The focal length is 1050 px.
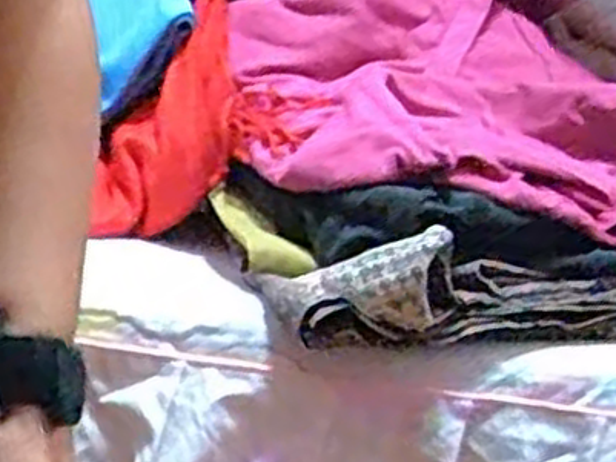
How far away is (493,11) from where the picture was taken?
670 millimetres

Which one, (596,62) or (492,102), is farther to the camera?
(596,62)

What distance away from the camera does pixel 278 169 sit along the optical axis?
550 mm

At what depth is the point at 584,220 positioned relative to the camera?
57.5cm

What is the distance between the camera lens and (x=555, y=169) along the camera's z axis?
58.2cm

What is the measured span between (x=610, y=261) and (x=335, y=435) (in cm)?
18.0

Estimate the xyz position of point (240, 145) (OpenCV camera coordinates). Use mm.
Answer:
(-37, -47, 576)

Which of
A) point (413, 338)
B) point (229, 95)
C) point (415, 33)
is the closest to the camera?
point (413, 338)

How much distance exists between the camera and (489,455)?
519 millimetres

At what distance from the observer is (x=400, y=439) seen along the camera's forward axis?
1.713 feet

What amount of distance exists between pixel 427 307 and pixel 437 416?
2.48 inches

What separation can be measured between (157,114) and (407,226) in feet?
0.63

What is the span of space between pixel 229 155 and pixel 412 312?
0.15m

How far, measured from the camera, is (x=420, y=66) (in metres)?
0.63

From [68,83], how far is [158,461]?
0.22 metres

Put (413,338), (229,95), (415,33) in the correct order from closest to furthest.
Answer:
(413,338) → (229,95) → (415,33)

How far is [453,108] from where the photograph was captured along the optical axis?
60.0 cm

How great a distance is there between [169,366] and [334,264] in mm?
94

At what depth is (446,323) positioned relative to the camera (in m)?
0.50

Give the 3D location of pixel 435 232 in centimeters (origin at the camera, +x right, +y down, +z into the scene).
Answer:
(5.9, 0.1, 48.7)

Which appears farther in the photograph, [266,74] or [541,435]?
[266,74]

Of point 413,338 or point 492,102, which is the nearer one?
point 413,338

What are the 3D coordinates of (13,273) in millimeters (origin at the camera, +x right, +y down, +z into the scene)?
(-94, 14, 341)
